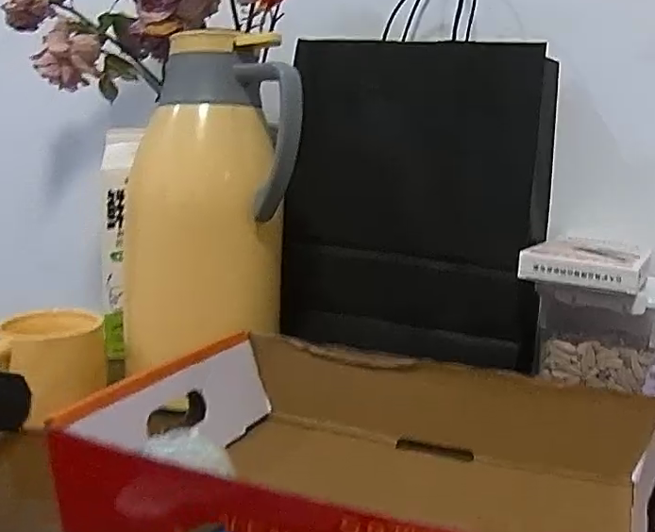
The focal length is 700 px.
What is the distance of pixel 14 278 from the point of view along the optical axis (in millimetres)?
1021

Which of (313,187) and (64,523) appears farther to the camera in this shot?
(313,187)

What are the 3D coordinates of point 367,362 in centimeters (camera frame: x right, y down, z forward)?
(2.9, 7.0, 50.9)

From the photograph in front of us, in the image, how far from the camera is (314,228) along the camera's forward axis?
671 mm

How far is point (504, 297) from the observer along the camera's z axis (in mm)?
585

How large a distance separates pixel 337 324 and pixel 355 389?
5.97 inches

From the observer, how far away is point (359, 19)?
2.417 feet

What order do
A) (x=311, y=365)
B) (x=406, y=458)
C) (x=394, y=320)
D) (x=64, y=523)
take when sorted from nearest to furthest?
(x=64, y=523)
(x=406, y=458)
(x=311, y=365)
(x=394, y=320)

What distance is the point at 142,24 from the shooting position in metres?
0.608

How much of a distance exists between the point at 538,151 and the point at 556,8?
0.193 meters

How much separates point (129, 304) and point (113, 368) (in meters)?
0.121

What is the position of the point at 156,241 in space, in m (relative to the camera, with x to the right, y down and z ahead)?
(-0.138, -0.021, 0.553)

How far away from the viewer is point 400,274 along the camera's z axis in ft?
2.069

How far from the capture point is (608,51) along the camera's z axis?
63.0cm

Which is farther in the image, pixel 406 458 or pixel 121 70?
pixel 121 70

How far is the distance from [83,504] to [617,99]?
578 millimetres

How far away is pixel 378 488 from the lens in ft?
1.448

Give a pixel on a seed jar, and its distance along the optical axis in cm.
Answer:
(595, 338), 54.9 cm
